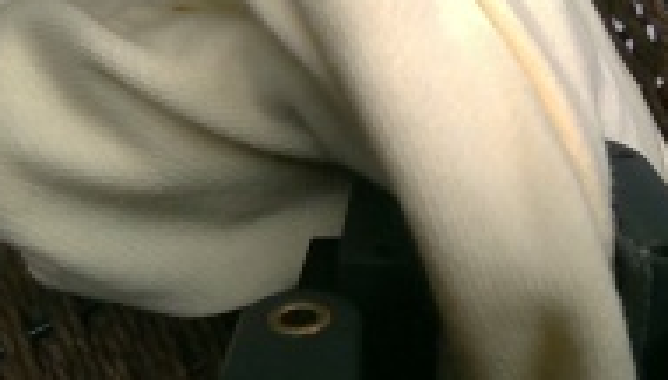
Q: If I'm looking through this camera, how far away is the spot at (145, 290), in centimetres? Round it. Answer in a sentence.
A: The spot at (145, 290) has a depth from the camera of 11 cm.
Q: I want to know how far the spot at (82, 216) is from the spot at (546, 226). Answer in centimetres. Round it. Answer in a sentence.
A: distance from the spot at (82, 216) to the spot at (546, 226) is roughly 6 cm
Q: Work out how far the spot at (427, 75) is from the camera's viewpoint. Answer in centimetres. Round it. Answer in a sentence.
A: The distance from the camera to the spot at (427, 75) is 8 cm.
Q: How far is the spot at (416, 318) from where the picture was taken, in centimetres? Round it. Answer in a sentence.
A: The spot at (416, 318) has a depth from the camera of 8 cm.
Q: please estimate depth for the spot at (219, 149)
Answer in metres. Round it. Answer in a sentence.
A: From the lens, the spot at (219, 149) is about 0.10 m away.
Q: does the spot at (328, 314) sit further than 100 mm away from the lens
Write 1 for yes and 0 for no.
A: 0
